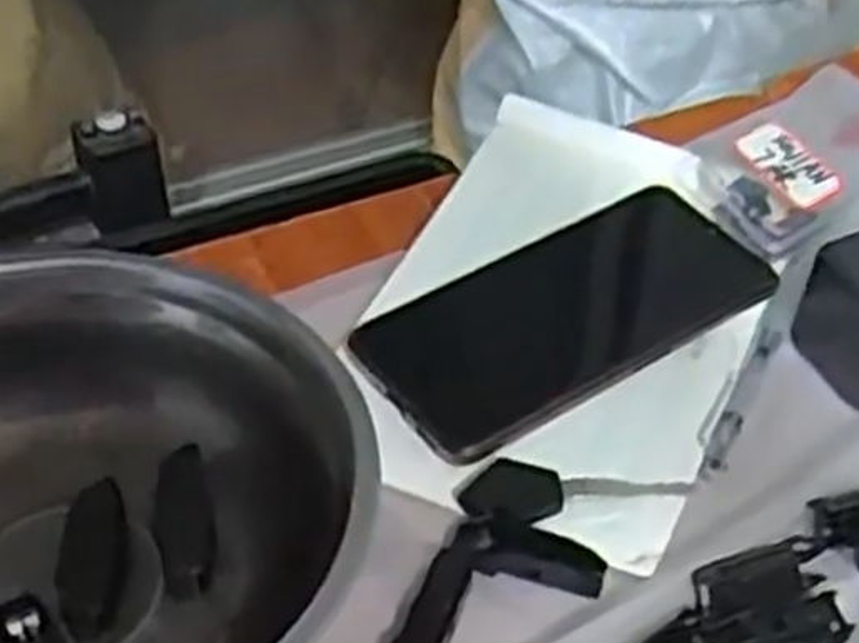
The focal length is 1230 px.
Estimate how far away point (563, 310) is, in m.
0.493
